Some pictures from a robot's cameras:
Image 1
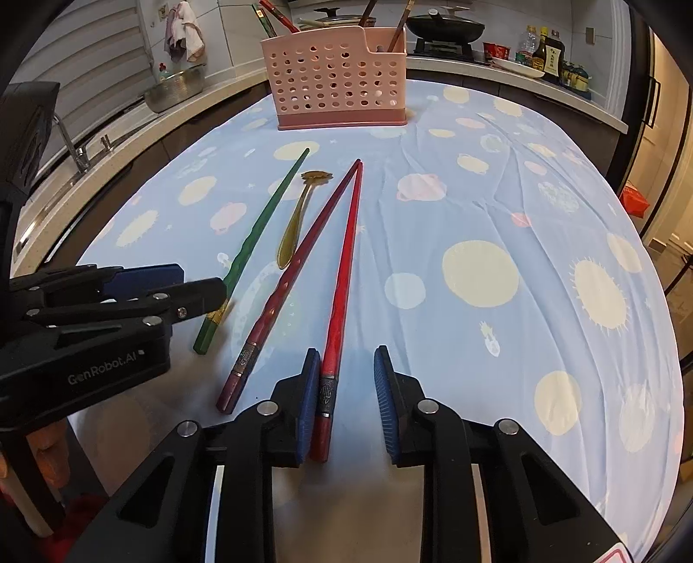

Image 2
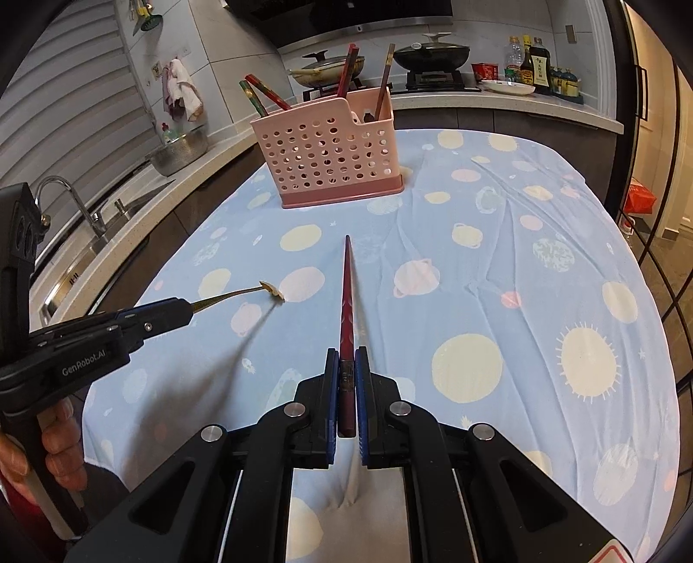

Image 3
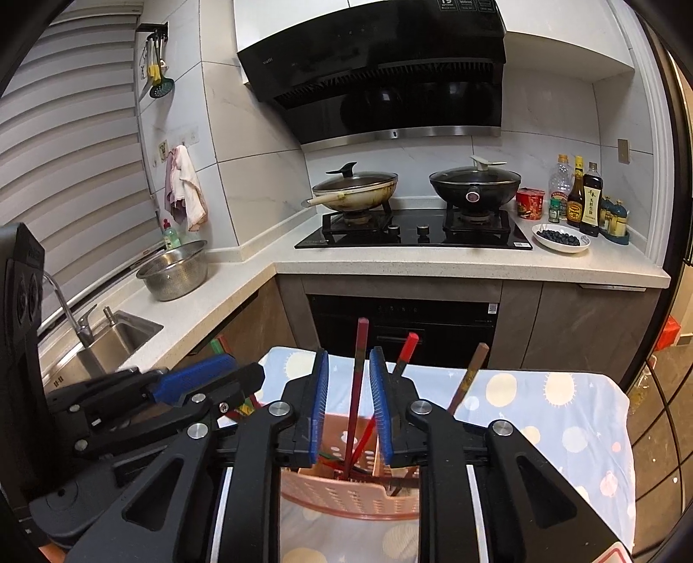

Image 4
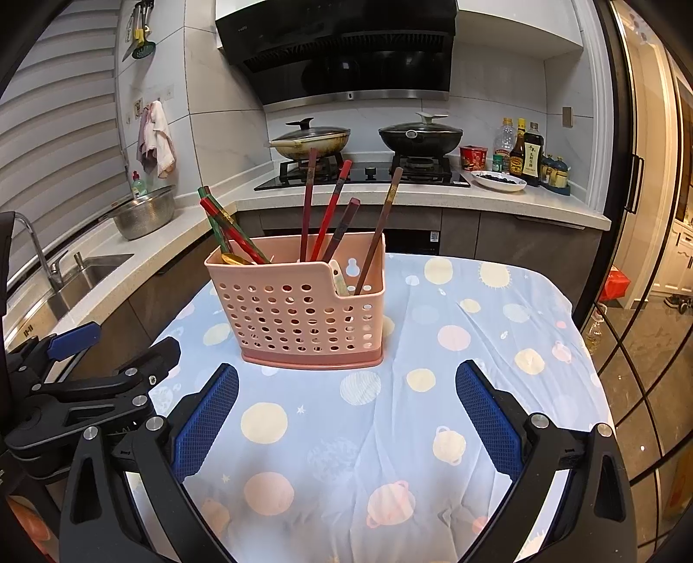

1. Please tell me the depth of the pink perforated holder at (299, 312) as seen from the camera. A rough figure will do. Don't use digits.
twenty-seven centimetres
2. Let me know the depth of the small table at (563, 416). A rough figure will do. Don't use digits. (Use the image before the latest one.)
twenty-seven centimetres
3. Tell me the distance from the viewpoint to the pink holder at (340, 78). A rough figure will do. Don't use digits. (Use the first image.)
twenty-six centimetres
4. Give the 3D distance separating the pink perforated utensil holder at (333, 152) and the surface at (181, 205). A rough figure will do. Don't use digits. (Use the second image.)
fifty centimetres
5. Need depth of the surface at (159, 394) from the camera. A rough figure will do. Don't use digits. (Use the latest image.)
twenty-eight centimetres
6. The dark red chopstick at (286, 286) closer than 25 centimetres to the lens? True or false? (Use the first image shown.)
true
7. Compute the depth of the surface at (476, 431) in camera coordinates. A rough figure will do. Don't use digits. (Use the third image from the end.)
six centimetres
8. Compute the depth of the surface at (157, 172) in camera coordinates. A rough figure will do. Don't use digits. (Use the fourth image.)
seventy-nine centimetres
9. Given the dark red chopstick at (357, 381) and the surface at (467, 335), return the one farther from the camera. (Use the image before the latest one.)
the surface at (467, 335)
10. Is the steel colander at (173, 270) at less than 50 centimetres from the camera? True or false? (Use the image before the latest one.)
false
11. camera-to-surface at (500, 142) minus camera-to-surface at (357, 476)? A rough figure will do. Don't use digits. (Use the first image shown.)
eighteen centimetres
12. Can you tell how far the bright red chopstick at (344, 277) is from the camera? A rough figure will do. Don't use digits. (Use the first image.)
sixteen centimetres
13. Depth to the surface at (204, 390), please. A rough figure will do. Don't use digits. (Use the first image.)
twelve centimetres
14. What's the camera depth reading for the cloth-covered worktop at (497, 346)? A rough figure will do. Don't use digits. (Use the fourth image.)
thirty-two centimetres
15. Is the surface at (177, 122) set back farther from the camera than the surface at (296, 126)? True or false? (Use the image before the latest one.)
false
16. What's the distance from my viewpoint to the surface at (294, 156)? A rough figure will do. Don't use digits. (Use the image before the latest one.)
one hundred thirteen centimetres
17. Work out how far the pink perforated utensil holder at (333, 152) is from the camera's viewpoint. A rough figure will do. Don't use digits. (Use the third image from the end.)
thirty-one centimetres
